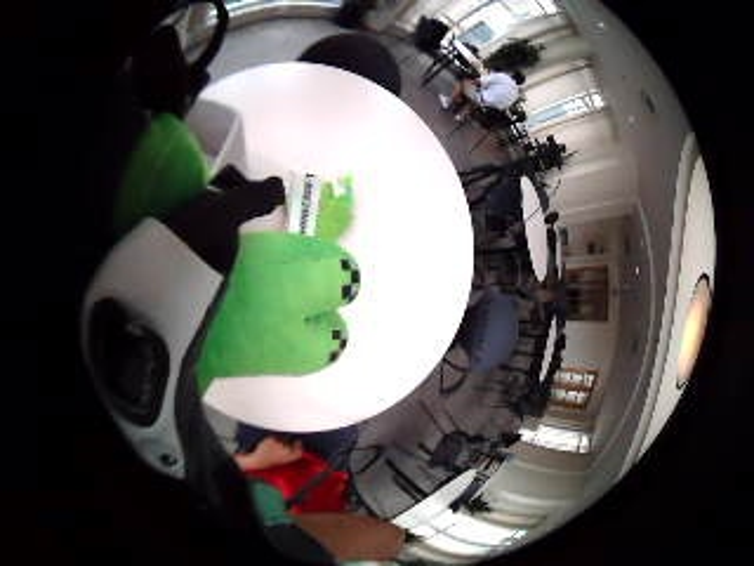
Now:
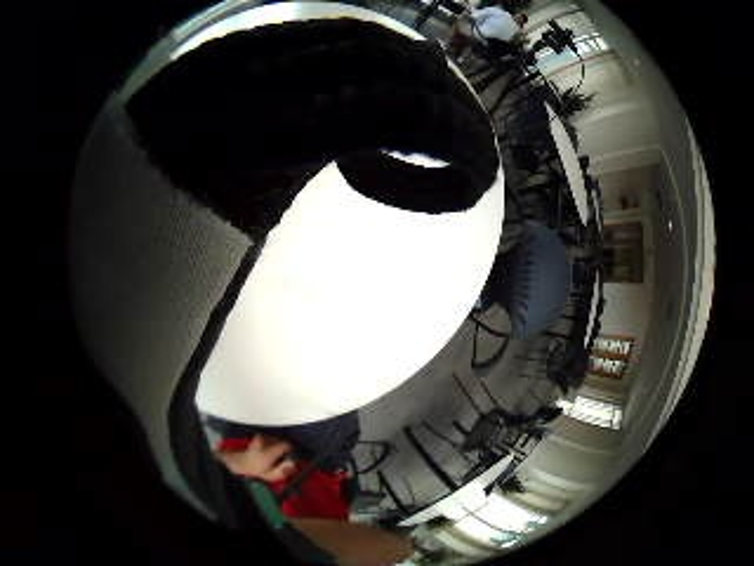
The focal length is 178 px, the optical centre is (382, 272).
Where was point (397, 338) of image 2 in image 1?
[399, 373]
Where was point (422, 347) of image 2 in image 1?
[412, 378]
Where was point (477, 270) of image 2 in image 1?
[445, 333]
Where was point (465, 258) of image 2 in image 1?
[439, 327]
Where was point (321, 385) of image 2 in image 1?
[358, 400]
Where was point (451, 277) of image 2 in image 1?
[430, 338]
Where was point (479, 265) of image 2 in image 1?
[447, 330]
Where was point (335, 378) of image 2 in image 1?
[366, 396]
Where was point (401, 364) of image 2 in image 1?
[401, 387]
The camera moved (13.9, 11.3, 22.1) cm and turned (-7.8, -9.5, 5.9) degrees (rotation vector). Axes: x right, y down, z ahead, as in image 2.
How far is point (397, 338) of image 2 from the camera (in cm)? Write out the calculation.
Match in image 1: (399, 373)
Lens distortion: too large to triangulate
Estimated depth ≈ 28.9 cm
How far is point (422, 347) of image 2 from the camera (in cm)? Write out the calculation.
Match in image 1: (412, 378)
Lens distortion: too large to triangulate
Estimated depth ≈ 30.2 cm
